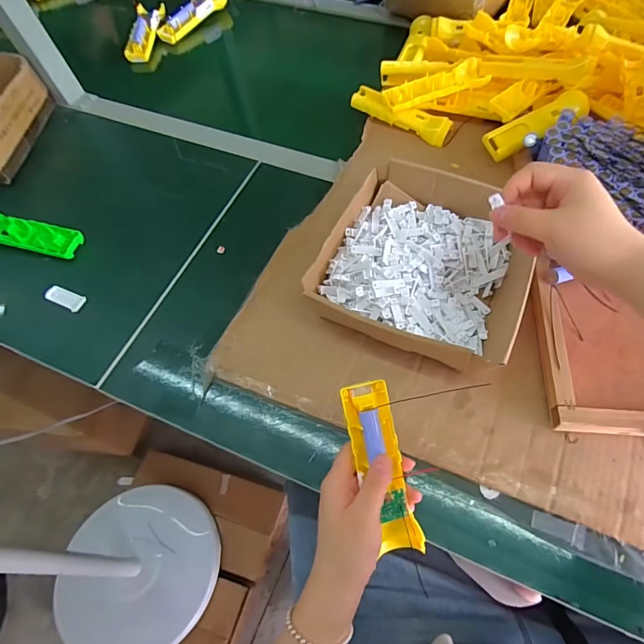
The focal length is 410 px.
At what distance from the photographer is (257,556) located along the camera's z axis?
968mm

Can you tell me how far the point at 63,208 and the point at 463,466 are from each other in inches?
27.71

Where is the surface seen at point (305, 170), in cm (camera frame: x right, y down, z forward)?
(-2.3, -22.6, 62.3)

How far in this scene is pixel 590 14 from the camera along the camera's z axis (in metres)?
0.689

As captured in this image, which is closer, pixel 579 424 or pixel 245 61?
pixel 579 424

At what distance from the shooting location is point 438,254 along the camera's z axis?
0.489 meters

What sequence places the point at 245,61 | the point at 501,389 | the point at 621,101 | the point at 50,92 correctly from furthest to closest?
the point at 245,61, the point at 50,92, the point at 621,101, the point at 501,389

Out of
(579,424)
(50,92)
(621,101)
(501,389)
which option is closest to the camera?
(579,424)

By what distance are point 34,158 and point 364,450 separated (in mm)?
734

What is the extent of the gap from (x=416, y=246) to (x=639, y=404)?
0.295m

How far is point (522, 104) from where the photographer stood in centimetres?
58.8

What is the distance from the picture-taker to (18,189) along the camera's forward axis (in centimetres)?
69.7

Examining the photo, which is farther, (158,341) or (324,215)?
(324,215)

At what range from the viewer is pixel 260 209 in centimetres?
60.2

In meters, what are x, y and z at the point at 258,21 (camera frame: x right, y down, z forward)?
(-0.140, -0.676, 0.958)

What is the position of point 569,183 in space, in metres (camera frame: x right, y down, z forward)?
(0.200, -0.111, 0.316)

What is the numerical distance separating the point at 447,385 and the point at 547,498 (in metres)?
0.144

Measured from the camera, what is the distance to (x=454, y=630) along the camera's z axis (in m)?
0.432

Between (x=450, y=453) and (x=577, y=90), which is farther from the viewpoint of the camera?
(x=577, y=90)

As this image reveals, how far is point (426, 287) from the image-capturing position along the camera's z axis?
46.9 centimetres

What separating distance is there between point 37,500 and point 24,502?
2.7cm

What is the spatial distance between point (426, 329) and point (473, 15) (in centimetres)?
61.6

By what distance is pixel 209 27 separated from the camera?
0.890 m
